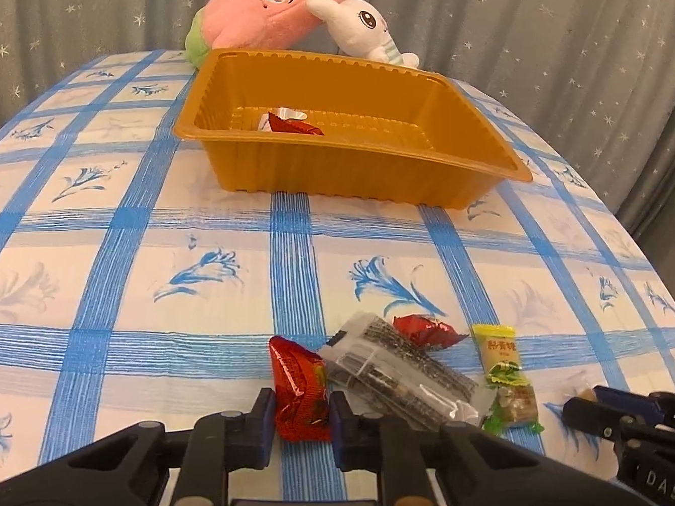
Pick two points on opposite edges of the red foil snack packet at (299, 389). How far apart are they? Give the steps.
Real span: about 4.4 cm
Edges: (295, 342), (304, 441)
Apparent span = sqrt((304 - 295)^2 + (441 - 342)^2) = 99 px
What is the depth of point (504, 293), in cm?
24.5
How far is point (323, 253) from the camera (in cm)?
24.4
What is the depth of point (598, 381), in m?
0.205
